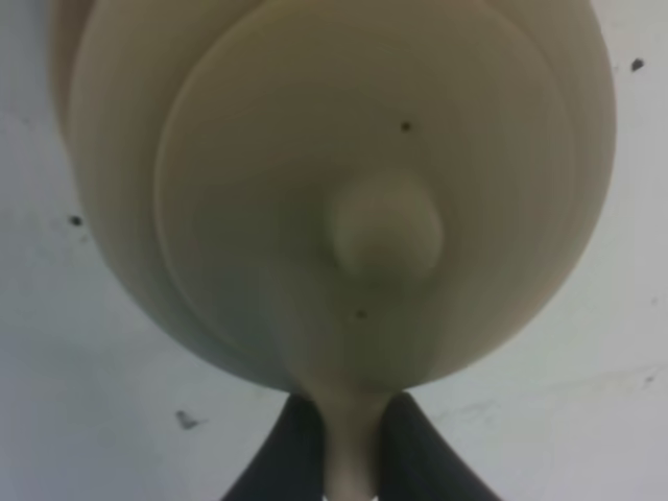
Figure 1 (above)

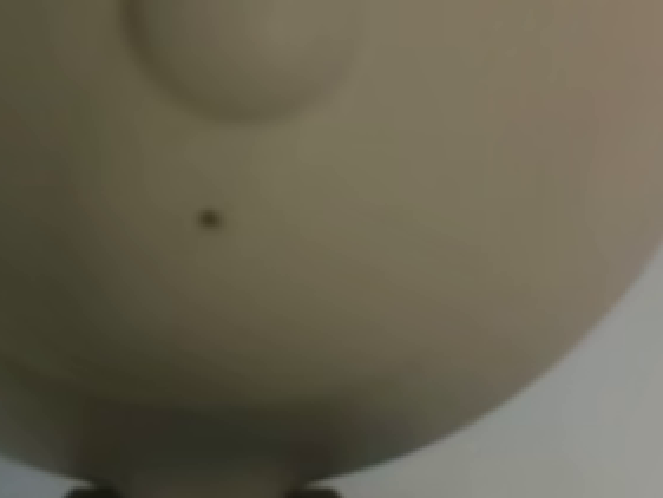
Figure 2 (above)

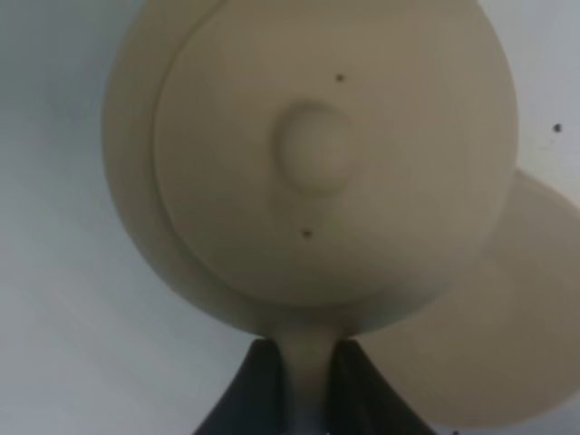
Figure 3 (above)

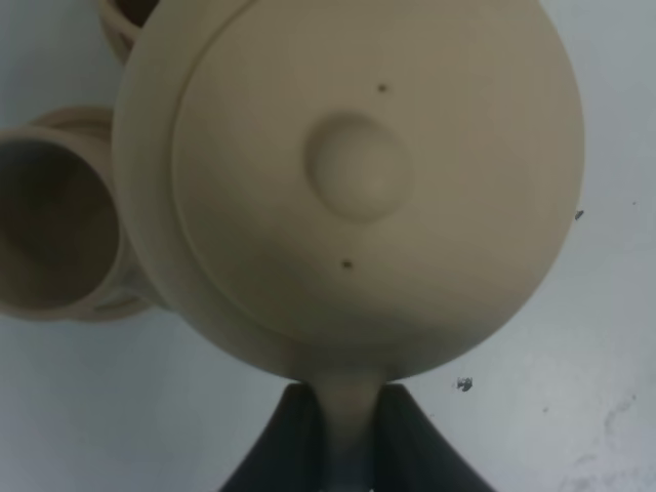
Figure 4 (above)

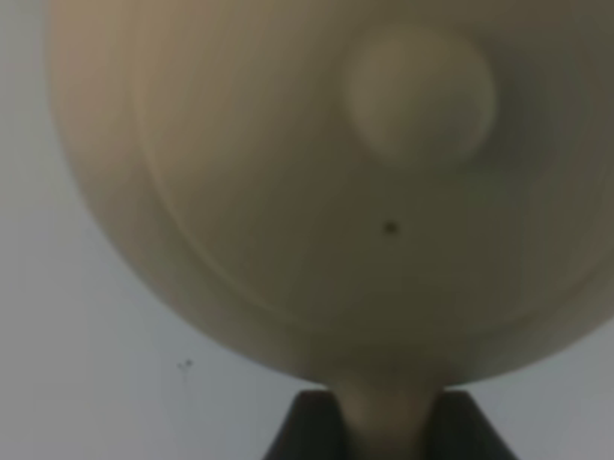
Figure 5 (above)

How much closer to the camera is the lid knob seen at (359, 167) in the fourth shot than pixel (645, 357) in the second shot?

13.2 centimetres

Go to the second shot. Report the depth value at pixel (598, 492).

23.1 centimetres

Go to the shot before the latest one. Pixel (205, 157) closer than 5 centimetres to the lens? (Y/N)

N

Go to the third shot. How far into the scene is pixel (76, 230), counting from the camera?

25.1 centimetres

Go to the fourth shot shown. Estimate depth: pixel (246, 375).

22.2 centimetres

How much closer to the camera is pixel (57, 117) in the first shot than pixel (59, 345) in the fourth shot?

8.9 centimetres

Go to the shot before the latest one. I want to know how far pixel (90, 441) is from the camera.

22.6 centimetres

